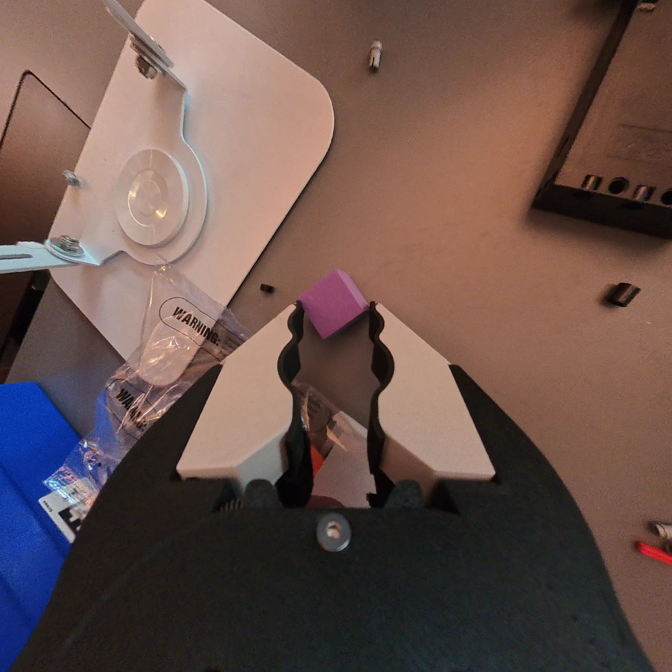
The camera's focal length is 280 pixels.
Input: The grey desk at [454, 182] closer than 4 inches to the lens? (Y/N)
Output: N
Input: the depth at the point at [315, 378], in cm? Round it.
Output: 17 centimetres
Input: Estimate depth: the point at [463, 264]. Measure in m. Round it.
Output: 0.14 metres
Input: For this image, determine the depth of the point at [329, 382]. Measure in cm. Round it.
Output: 17 centimetres
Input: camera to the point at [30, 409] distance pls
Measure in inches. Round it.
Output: 9 inches
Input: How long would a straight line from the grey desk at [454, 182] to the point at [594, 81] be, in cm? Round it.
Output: 6 centimetres
